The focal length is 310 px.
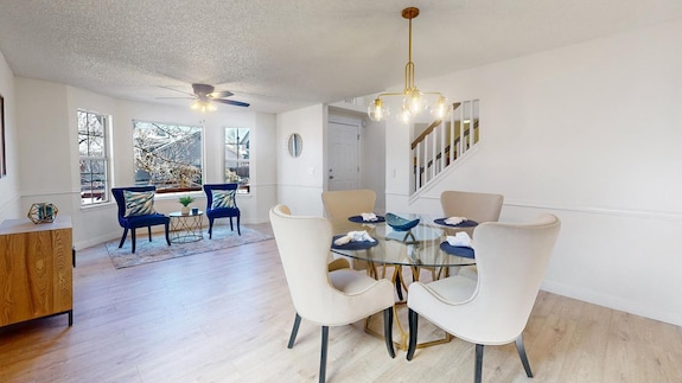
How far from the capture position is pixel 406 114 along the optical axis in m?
2.39

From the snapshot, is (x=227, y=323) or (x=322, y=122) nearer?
(x=227, y=323)

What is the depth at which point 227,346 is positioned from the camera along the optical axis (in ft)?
6.99

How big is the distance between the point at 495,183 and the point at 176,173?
538cm

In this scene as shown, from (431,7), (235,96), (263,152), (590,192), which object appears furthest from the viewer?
(263,152)

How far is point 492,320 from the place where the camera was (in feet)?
4.86

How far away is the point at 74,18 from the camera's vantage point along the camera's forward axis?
233 cm

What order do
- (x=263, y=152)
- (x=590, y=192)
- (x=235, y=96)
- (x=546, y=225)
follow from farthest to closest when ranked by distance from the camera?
(x=263, y=152) → (x=235, y=96) → (x=590, y=192) → (x=546, y=225)

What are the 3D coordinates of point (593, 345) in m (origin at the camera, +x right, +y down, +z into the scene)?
(1.72, 1.05, 2.04)

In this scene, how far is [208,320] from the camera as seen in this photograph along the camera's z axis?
248 centimetres

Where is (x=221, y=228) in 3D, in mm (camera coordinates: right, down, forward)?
(-2222, 680, 5885)

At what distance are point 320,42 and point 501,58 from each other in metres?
1.85

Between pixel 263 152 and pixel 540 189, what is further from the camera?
pixel 263 152

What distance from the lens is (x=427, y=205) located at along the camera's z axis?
155 inches

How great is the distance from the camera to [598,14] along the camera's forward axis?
84.5 inches

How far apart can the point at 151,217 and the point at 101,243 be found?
38.9 inches

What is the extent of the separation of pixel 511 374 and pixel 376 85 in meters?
3.53

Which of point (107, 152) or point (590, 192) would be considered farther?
point (107, 152)

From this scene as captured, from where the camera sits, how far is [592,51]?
2.57 meters

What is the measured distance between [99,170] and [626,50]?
21.9 ft

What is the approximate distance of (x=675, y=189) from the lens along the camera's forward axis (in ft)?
7.45

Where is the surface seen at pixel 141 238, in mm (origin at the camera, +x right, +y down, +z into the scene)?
(-3188, 756, 5126)

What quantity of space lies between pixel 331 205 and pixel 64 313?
87.2 inches
